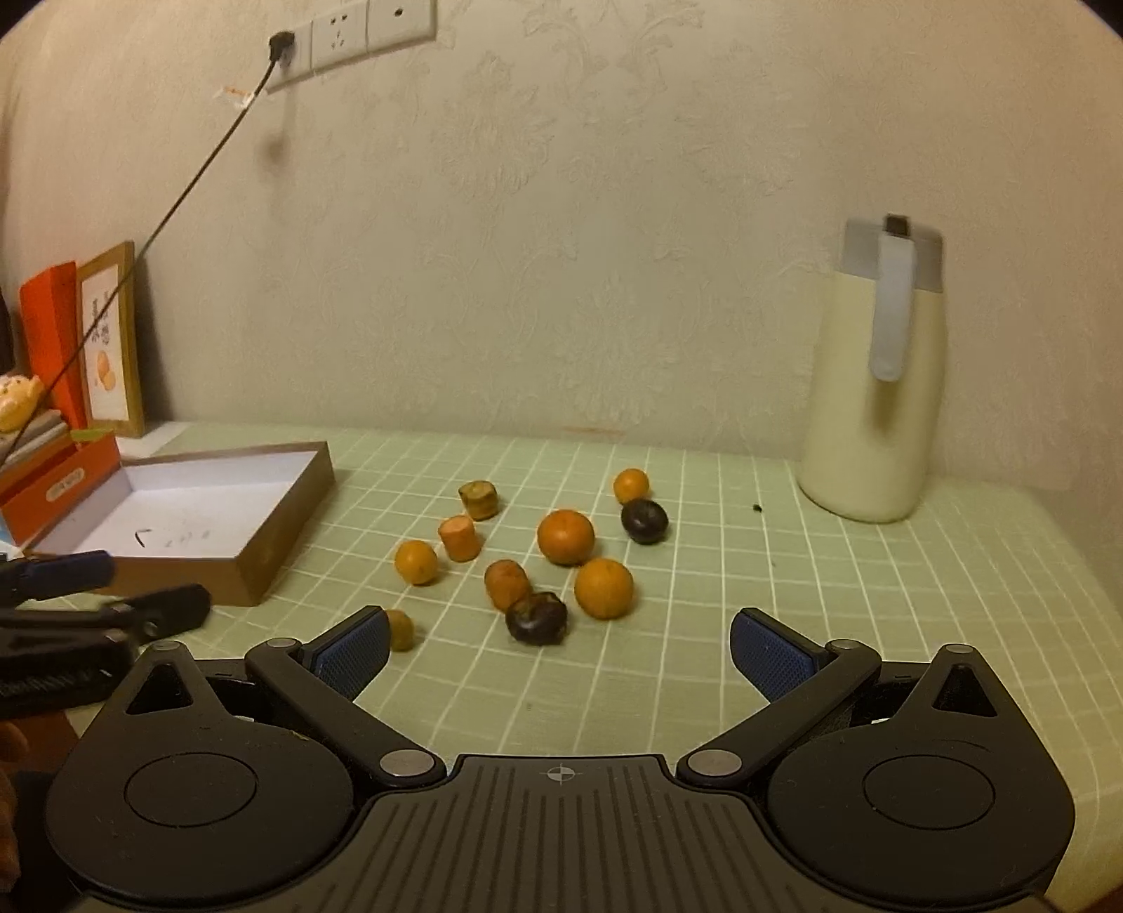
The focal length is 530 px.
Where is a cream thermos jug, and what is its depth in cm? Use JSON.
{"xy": [883, 334], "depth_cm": 32.4}
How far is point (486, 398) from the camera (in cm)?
63.7
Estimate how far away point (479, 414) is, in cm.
64.9
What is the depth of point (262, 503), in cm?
49.5
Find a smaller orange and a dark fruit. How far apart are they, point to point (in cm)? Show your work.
Smaller orange: pixel (415, 559), depth ≈ 37.8 cm
Dark fruit: pixel (645, 521), depth ≈ 42.0 cm
Offset across the image ≈ 17.8 cm
Depth offset = 42.0 - 37.8 = 4.2 cm
Distance = sqrt(offset across the image^2 + depth offset^2) = sqrt(17.8^2 + 4.2^2) = 18.3 cm
